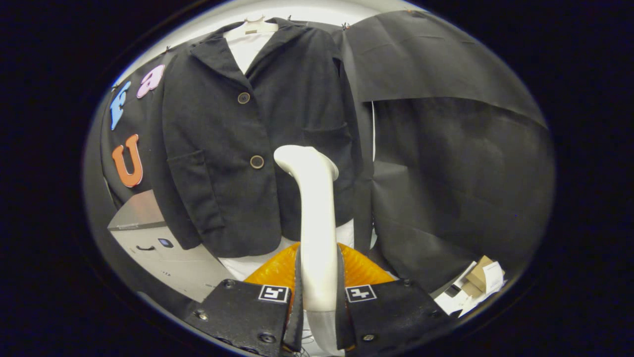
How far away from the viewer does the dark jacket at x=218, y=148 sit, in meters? 0.21 meters.
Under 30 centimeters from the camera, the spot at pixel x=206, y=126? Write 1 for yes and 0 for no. 1
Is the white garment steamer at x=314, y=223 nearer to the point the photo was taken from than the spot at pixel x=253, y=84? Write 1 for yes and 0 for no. 1
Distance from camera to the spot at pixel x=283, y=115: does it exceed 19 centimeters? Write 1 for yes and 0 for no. 1
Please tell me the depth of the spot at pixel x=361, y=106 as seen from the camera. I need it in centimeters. 76 centimeters.
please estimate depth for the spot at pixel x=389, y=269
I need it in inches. 43 inches.
